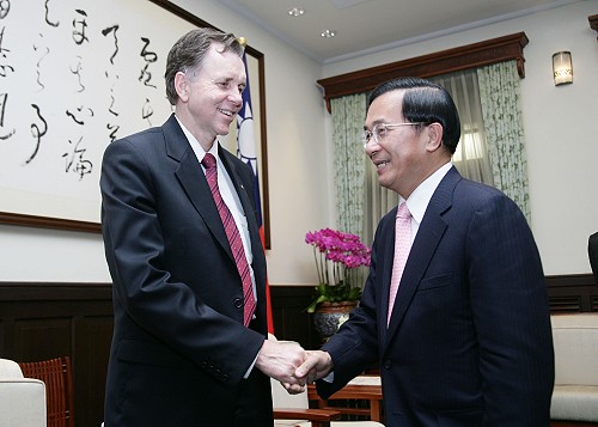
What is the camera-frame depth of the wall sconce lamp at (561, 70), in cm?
519.9
